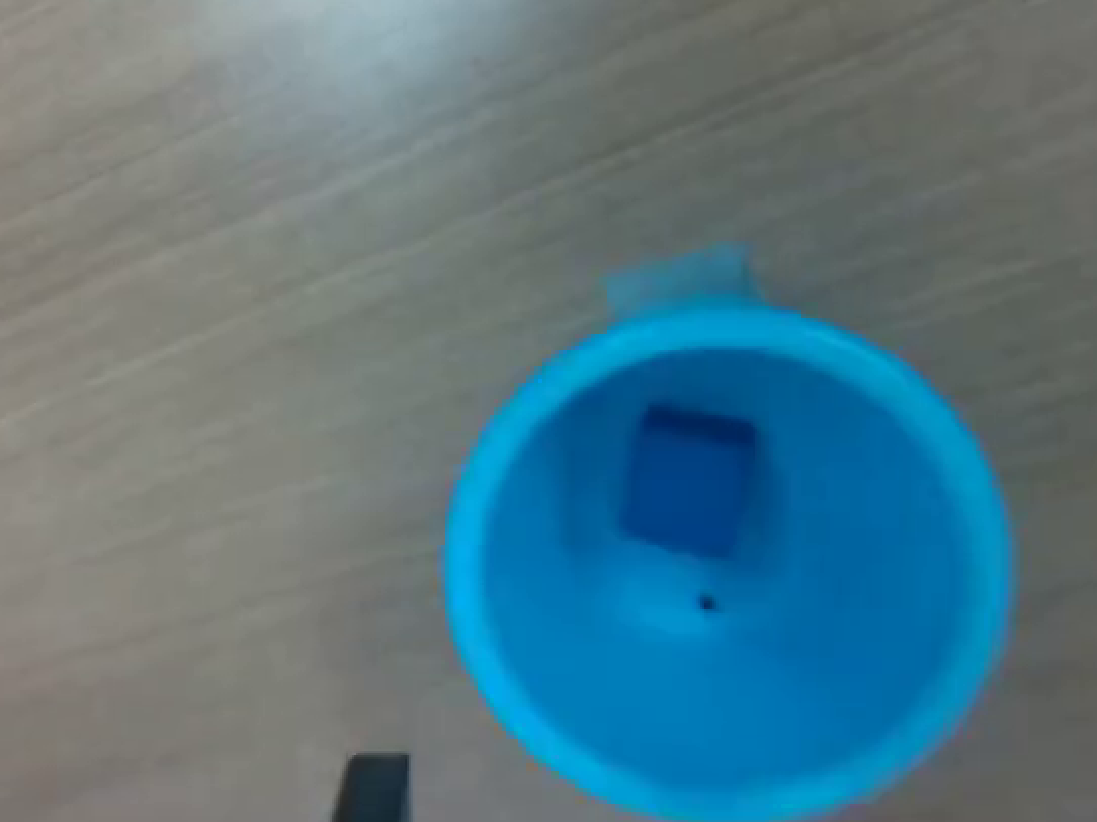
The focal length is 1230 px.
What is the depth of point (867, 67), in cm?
26.9
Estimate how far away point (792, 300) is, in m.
0.283
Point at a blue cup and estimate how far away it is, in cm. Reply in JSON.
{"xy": [727, 537], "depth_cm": 26.2}
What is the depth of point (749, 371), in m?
0.281
